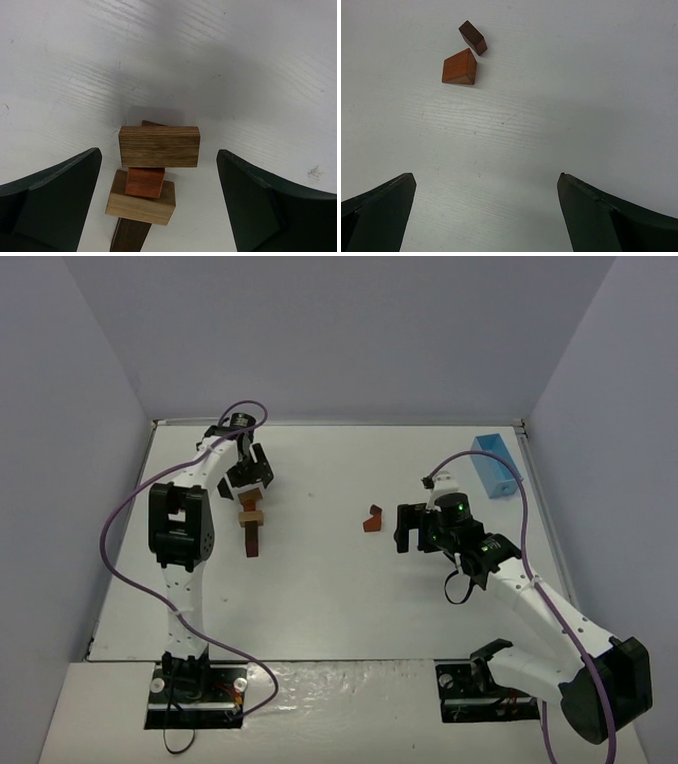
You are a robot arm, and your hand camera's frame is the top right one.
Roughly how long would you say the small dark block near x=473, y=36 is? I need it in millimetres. around 39 millimetres
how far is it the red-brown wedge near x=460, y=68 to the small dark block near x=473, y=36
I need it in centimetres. around 3.8 centimetres
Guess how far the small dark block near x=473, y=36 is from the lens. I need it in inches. around 10.4 inches
